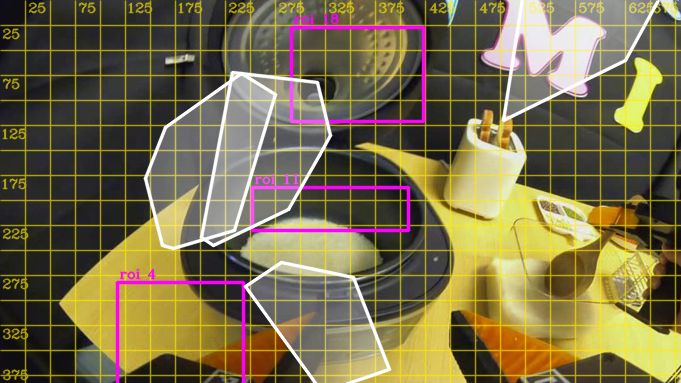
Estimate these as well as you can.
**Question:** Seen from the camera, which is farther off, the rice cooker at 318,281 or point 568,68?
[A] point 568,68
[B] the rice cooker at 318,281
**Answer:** A

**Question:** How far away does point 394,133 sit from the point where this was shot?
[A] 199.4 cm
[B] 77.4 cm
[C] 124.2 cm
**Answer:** B

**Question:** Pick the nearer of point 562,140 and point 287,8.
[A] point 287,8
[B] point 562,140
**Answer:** A

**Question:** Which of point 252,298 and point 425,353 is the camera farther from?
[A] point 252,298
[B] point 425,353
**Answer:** B

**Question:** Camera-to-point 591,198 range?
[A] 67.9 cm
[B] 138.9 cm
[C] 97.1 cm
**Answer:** A

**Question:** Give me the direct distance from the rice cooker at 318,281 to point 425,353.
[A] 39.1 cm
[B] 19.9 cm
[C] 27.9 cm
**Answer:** B

